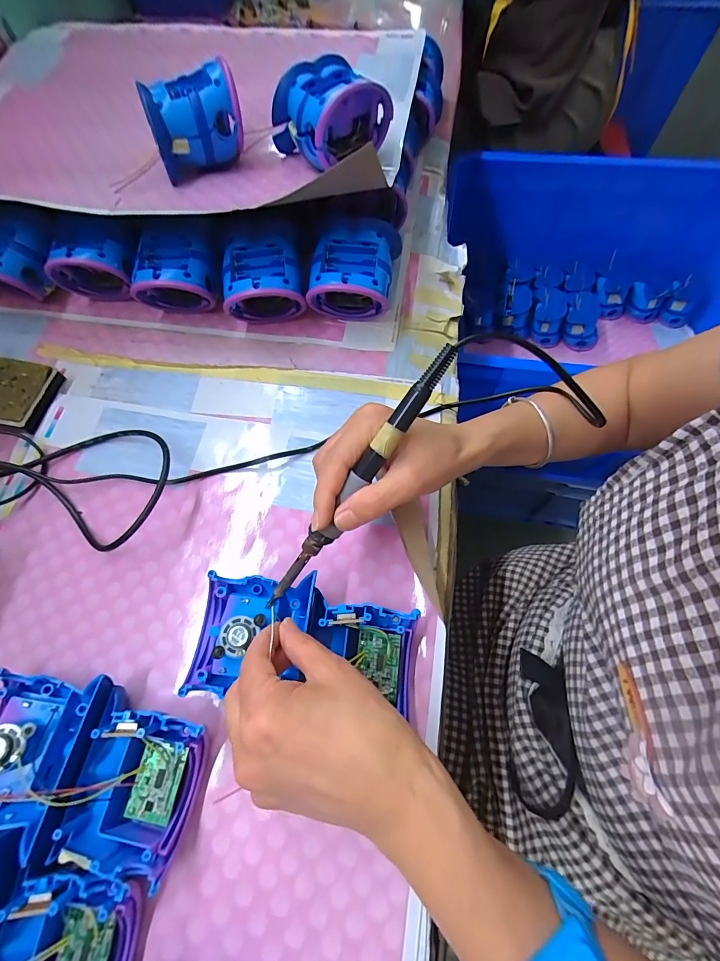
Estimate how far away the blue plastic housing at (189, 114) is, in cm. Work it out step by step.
Opposite edges: (182, 75), (213, 170)
Real span: about 9.6 cm
Span in pixels = sqrt((213 - 182)^2 + (170 - 75)^2) = 100 px
Focal length: about 390 px
Distance from the camera = focal length * real span / span in pixels = 390 * 9.6 / 100 = 37.4 cm
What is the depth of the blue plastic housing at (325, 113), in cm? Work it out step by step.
Opposite edges: (271, 112), (393, 112)
Real span: about 11.5 cm
Span in pixels = 393 - 271 = 122 px
Distance from the camera = focal length * real span / span in pixels = 390 * 11.5 / 122 = 36.8 cm
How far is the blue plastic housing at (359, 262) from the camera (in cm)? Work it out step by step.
Opposite edges: (353, 218), (353, 320)
Real span: about 10.5 cm
Span in pixels = 320 - 218 = 102 px
Distance from the camera = focal length * real span / span in pixels = 390 * 10.5 / 102 = 40.1 cm
